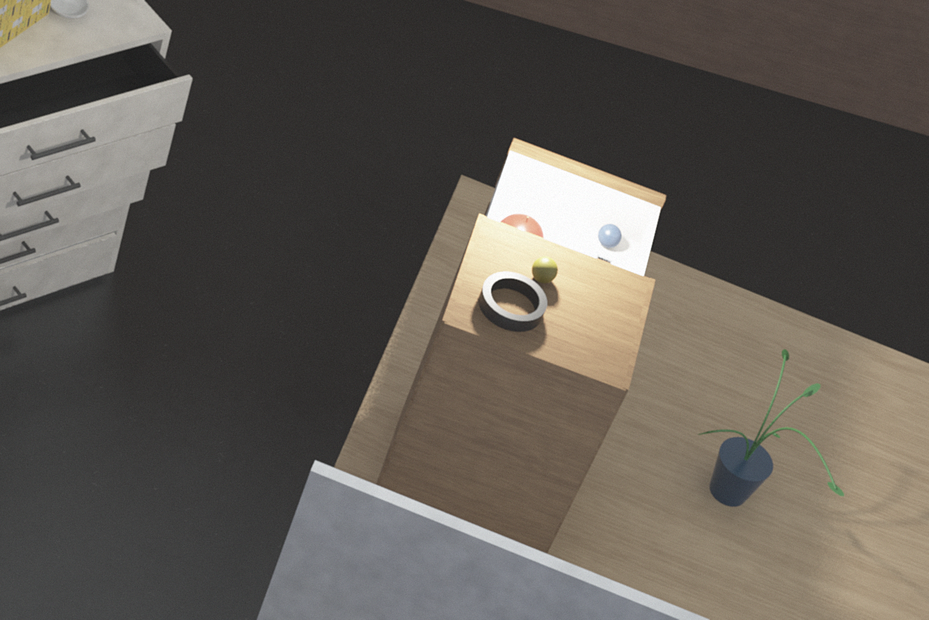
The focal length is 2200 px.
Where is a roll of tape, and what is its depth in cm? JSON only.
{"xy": [508, 317], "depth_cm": 319.6}
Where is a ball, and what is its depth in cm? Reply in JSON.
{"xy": [544, 270], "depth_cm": 327.6}
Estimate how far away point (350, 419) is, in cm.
485.5
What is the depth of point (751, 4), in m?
5.983
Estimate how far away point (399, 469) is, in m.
3.406
